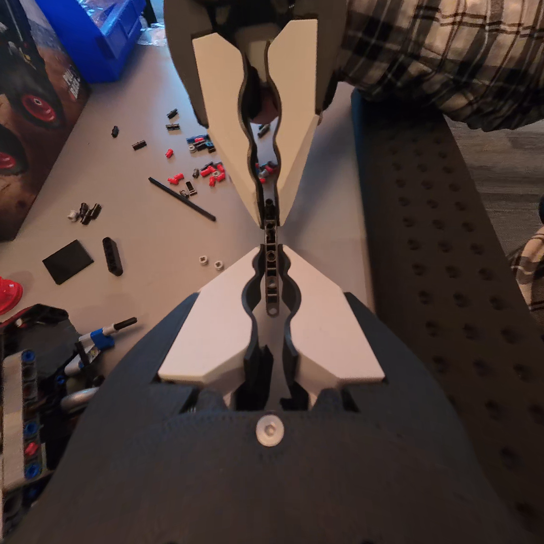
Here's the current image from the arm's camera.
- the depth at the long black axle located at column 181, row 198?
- 22.8 cm.
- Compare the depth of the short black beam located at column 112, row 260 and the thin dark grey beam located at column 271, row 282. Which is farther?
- The short black beam.
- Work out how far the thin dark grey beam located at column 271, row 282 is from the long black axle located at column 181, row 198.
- 14.9 cm.
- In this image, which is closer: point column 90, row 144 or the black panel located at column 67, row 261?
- The black panel located at column 67, row 261.
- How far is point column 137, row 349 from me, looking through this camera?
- 7.1 cm.
